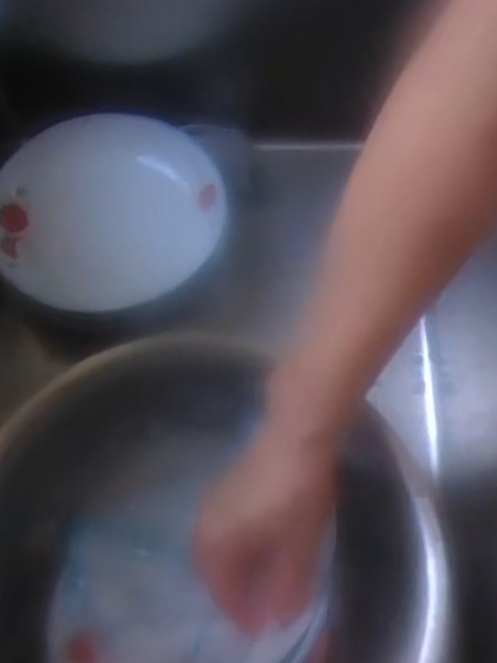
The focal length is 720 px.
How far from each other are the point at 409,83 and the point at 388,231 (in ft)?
0.19

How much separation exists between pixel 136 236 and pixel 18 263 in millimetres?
85

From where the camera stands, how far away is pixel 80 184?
1.752 ft

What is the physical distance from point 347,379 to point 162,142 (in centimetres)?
29.0

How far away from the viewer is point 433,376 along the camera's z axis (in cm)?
53.2

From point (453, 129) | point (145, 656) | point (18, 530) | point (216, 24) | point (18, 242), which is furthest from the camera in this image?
point (216, 24)

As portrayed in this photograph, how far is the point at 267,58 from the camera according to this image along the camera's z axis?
634mm

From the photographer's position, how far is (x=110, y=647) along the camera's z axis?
1.370ft

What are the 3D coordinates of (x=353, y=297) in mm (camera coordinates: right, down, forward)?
(46, -15, 320)

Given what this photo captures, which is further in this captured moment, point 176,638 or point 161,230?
point 161,230

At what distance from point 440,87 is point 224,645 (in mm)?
308

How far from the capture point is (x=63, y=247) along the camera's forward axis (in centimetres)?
51.9

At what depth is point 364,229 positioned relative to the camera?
306 mm

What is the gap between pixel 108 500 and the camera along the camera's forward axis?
0.46 metres

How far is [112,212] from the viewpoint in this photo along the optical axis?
1.736 feet

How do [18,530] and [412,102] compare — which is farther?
[18,530]

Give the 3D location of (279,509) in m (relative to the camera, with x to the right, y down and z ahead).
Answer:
(0.015, 0.087, 0.351)

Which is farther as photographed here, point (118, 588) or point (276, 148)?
point (276, 148)

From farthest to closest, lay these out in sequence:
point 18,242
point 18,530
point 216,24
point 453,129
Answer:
point 216,24, point 18,242, point 18,530, point 453,129

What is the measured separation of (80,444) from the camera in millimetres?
457

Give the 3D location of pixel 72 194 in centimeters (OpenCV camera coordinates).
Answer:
(-12.9, -10.1, 53.4)

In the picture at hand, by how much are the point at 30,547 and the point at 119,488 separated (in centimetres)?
6.5

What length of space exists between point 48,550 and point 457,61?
36.1 centimetres
